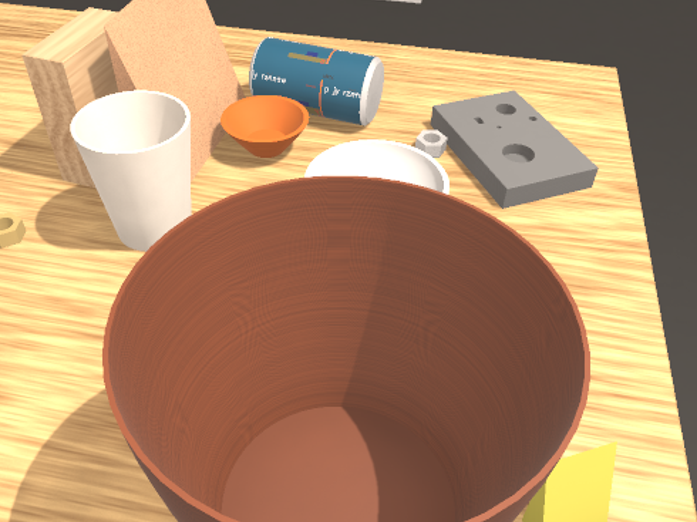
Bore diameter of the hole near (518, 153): 29 mm
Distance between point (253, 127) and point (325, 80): 82 mm
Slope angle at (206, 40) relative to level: 72°
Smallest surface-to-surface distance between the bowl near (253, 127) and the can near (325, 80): 6 mm
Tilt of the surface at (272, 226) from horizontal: 84°
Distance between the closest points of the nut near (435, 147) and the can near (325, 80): 53 mm
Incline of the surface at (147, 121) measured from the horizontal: 83°
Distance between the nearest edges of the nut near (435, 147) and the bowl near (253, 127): 103 mm
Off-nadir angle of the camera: 47°
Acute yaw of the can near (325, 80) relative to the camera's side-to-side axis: 19°
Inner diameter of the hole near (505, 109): 20 mm
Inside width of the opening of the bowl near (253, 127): 72 mm
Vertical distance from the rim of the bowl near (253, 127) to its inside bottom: 25 mm
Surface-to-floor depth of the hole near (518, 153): 11 mm
